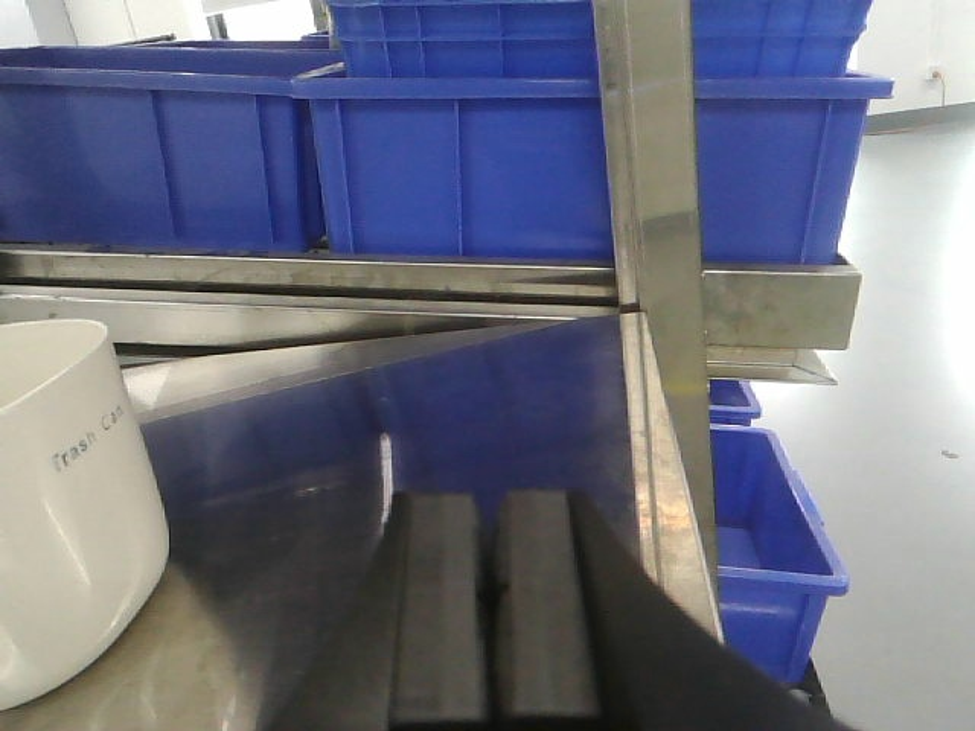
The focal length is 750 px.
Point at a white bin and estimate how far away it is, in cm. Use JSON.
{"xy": [61, 503], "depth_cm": 28.0}
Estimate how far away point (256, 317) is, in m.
0.626
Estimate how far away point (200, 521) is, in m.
0.386
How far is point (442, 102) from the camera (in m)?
0.587
